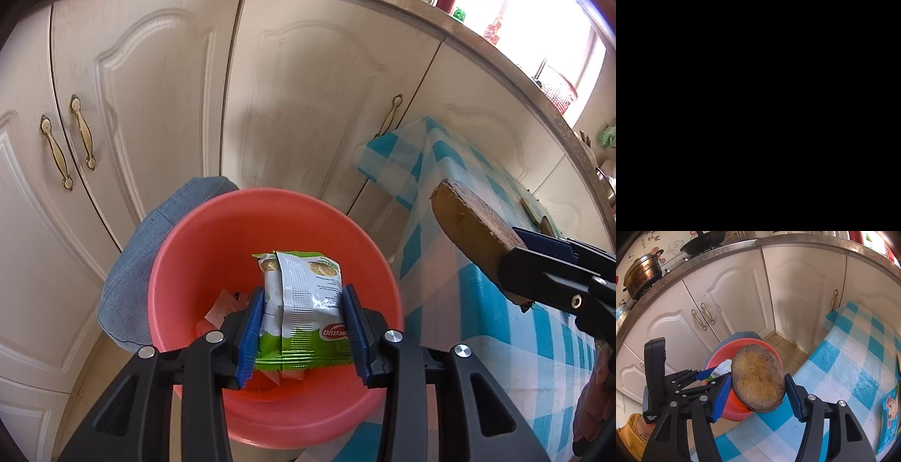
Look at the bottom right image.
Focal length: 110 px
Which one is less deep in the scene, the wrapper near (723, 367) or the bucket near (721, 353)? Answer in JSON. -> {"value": "wrapper"}
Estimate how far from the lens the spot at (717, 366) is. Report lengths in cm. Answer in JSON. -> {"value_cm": 21.2}
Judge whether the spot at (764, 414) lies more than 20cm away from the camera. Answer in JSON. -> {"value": false}
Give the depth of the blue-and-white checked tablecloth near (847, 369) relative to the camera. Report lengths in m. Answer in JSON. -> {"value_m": 0.135}
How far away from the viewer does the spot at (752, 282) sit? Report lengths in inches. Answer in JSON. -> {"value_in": 20.1}
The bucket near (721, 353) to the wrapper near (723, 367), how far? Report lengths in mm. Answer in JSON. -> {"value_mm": 119}
